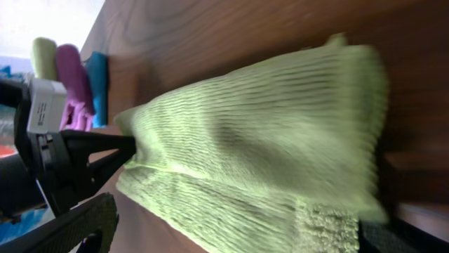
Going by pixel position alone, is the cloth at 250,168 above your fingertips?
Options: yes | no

yes

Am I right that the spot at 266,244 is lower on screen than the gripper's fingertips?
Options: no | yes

yes

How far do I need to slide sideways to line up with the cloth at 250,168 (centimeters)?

1.3 cm to the right

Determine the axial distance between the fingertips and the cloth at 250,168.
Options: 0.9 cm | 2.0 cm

2.0 cm

